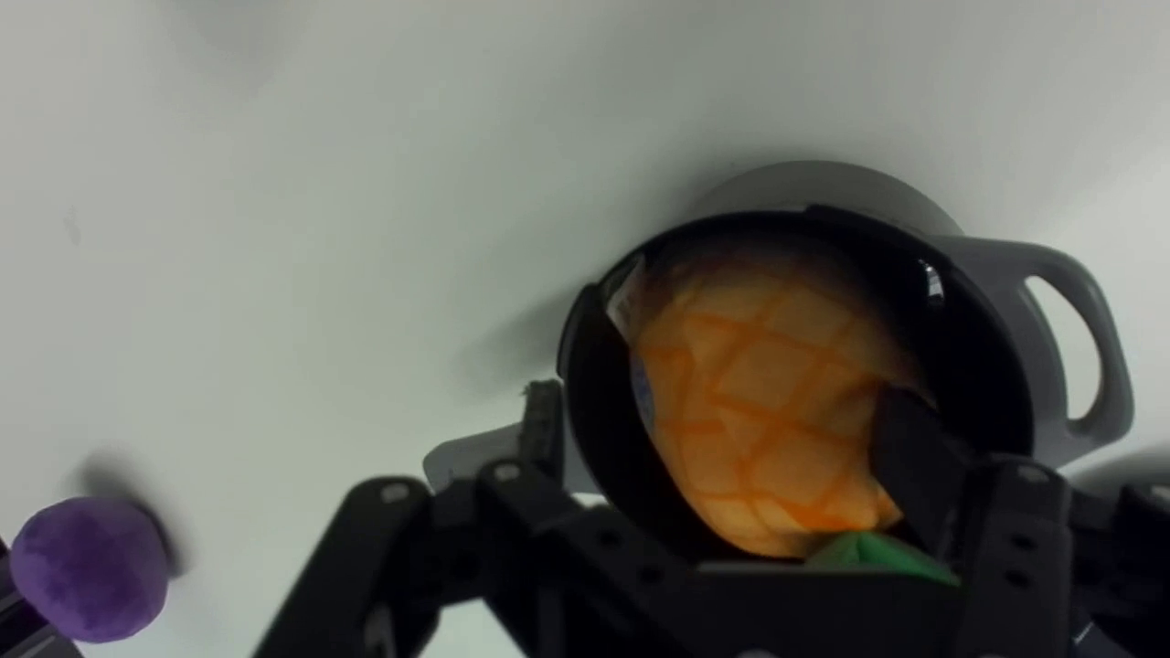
**Question:** Teleop here, how wide is the orange toy at [770, 355] so I can set the jaws (cm)?
**Answer:** Approx. 6.6 centimeters

